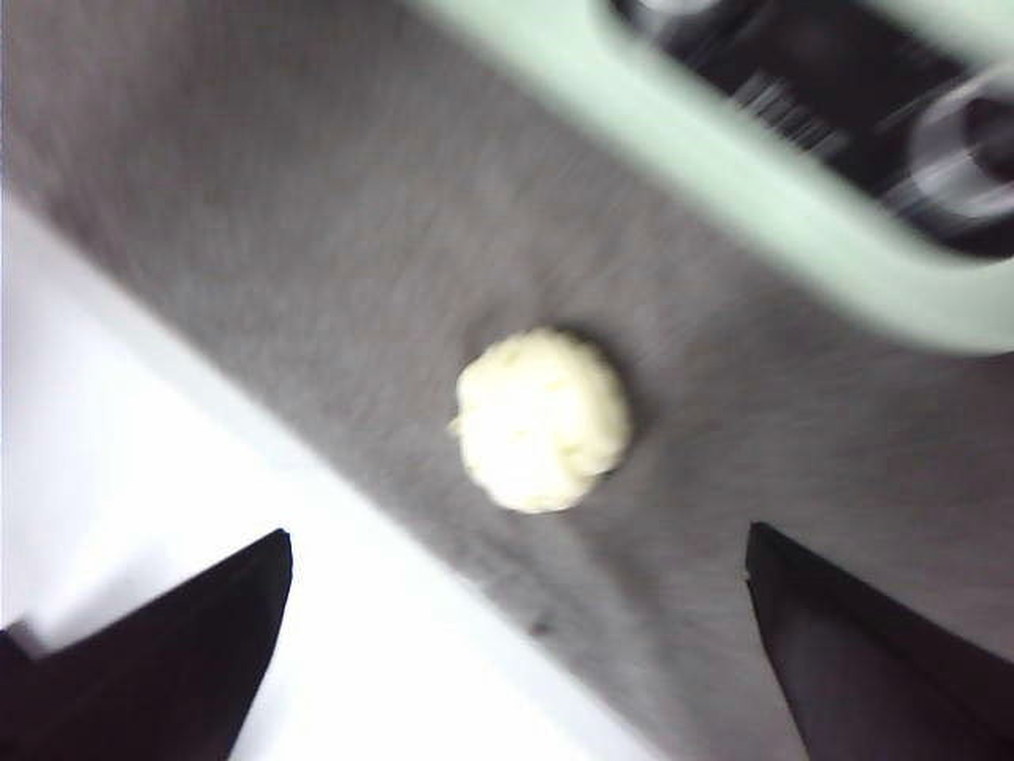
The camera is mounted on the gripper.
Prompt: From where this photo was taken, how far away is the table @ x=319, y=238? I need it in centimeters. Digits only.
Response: 25.6

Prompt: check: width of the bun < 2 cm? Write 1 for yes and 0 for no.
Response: 0

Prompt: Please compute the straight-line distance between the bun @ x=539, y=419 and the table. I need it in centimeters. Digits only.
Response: 11.0

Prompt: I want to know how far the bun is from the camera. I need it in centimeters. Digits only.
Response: 20.9

